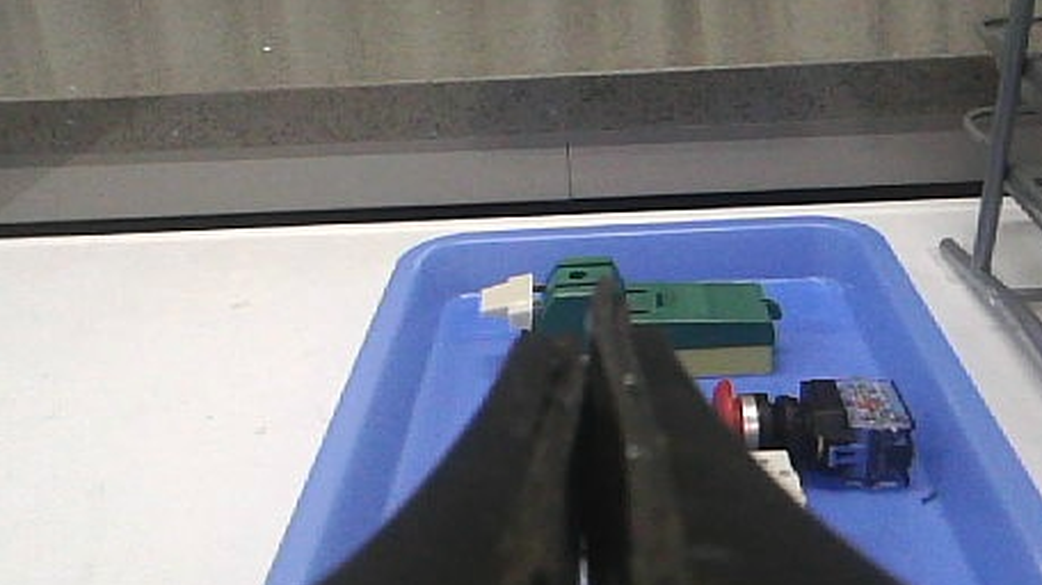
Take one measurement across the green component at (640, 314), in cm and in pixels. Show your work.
Physical size ≈ 10.9 cm
Edges: (542, 298), (774, 336)
Size in the image = √((774 - 542)² + (336 - 298)²) = 235 px
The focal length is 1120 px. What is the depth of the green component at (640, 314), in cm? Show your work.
Distance = focal length · physical size / size in the image = 1120 · 10.9 / 235 = 51.9 cm
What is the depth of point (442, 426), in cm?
50.2
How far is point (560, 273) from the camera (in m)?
0.539
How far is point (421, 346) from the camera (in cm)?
55.8
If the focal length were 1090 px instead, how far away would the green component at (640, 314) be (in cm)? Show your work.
Distance = focal length · physical size / size in the image = 1090 · 10.9 / 235 = 50.6 cm
